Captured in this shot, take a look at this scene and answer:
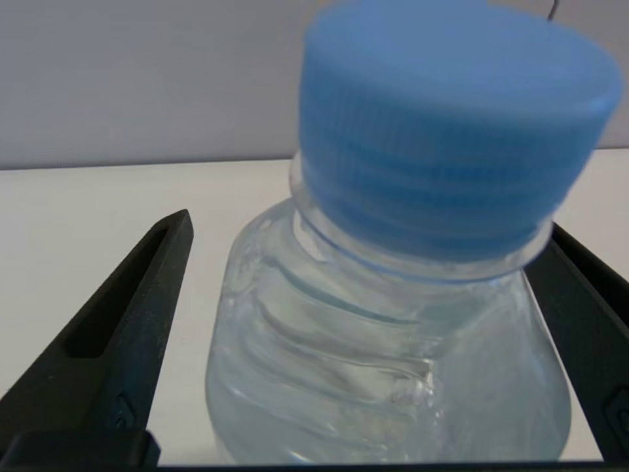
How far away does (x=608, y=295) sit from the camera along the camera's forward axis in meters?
0.086

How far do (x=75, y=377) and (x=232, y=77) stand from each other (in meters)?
0.254

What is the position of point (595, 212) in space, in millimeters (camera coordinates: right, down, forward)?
(215, -18, 316)

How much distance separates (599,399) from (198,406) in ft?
0.516

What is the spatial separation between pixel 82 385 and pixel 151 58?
0.831 ft

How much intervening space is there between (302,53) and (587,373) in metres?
0.257

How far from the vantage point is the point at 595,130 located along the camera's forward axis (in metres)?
0.344

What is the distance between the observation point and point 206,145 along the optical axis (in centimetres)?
32.0

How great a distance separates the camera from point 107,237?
0.863 feet

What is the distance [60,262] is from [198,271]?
8.2 centimetres

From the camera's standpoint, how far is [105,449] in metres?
0.056

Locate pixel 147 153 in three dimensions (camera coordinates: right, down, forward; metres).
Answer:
(-0.124, -0.061, 0.317)

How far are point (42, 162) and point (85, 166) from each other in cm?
2.8

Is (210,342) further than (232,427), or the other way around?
(210,342)

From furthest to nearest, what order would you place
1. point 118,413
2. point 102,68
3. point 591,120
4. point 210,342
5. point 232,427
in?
point 591,120, point 102,68, point 210,342, point 232,427, point 118,413

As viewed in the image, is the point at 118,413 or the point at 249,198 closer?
the point at 118,413

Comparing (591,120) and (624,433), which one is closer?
(624,433)

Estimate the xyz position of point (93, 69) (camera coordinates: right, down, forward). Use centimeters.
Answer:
(-13.9, -10.5, 26.9)

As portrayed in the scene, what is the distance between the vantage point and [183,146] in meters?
0.317

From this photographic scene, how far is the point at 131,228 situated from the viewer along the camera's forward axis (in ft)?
0.886

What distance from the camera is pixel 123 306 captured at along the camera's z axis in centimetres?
8.9

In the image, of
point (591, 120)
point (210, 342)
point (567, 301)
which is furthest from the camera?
point (591, 120)

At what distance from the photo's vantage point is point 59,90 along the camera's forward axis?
0.904ft
